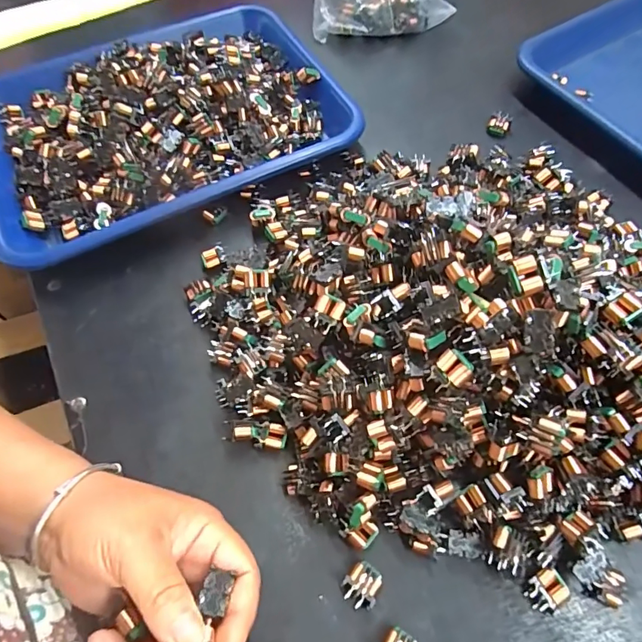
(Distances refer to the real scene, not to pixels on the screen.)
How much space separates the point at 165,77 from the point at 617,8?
50.4 centimetres

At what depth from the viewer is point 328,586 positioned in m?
0.28

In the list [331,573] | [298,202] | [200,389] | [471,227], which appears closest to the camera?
[471,227]

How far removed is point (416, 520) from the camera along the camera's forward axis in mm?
266

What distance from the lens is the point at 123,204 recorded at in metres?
0.40

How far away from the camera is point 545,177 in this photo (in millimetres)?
353

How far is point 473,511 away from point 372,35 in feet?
1.72

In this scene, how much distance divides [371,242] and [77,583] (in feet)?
0.83

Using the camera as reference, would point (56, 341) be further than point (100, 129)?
No

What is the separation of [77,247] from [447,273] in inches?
11.54

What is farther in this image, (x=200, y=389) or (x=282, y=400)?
(x=200, y=389)

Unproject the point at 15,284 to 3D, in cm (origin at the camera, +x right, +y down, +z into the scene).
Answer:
(-63.0, -7.6, 96.3)

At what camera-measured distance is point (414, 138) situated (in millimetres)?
553

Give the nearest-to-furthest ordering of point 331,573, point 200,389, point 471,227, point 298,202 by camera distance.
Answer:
point 471,227 → point 331,573 → point 200,389 → point 298,202

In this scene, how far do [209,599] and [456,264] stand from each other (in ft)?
0.69

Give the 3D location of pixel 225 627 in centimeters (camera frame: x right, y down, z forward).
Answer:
(-4.4, 14.1, 21.0)

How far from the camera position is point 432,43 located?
0.52m

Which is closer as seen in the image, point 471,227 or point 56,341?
point 471,227

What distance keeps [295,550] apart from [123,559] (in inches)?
4.47

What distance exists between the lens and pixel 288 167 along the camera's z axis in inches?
15.86

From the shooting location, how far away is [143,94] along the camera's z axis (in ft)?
1.36

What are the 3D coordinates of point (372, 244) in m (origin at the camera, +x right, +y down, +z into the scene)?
(0.035, -0.051, 0.294)

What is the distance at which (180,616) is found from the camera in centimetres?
20.2
